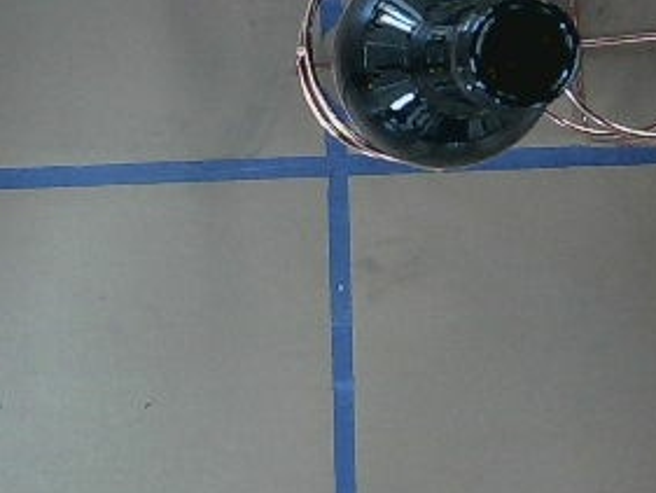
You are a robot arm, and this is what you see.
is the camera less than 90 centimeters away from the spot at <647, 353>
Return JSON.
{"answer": true}
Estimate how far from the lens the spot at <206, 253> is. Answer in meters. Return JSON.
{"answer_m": 0.505}
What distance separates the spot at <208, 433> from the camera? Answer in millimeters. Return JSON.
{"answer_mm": 515}
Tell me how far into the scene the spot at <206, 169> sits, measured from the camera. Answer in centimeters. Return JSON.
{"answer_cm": 50.1}
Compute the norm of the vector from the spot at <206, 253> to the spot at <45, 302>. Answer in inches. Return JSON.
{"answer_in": 3.1}
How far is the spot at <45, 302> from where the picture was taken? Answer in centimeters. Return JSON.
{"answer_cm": 50.5}
